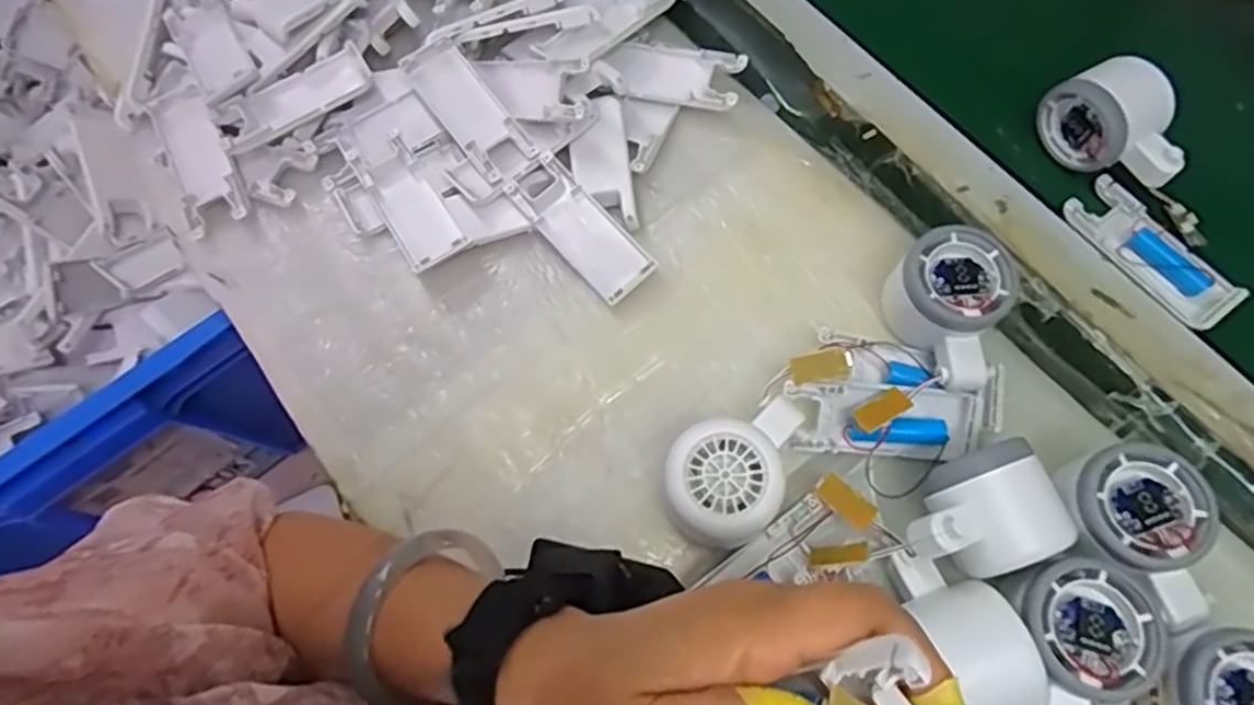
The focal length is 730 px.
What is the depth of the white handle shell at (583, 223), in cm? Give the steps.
Endpoints: (518, 182), (626, 296)
Physical span ≈ 9.8 cm
Span in the image = √((626 − 518)² + (296 − 182)²) = 157 px
Distance from the camera = focal length × physical span ÷ span in the image = 730 × 9.8 ÷ 157 = 45.6 cm
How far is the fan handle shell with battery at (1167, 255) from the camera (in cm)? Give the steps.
Endpoints: (1072, 196), (1221, 320)
Physical span ≈ 11.8 cm
Span in the image = √((1221 − 1072)² + (320 − 196)²) = 194 px
Distance from the camera = focal length × physical span ÷ span in the image = 730 × 11.8 ÷ 194 = 44.4 cm
